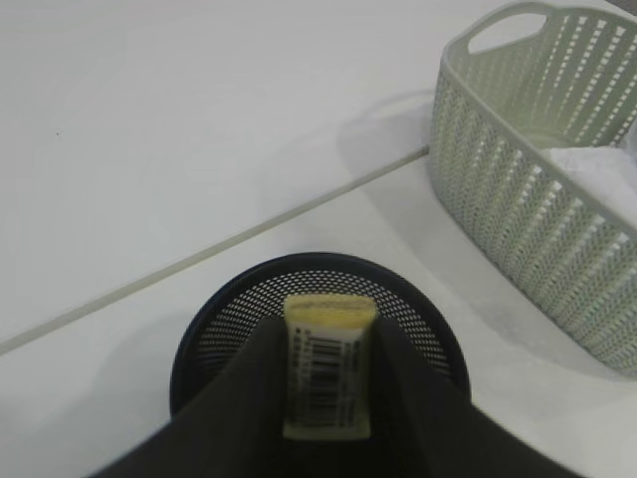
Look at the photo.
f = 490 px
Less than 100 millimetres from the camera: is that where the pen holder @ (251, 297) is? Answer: No.
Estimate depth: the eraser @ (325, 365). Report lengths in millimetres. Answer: 110 millimetres.
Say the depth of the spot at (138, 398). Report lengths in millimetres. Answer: 228 millimetres.
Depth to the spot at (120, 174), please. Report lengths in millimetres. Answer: 319 millimetres.
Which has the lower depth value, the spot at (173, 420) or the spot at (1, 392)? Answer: The spot at (173, 420).
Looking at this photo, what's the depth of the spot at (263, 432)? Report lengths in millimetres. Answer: 86 millimetres.
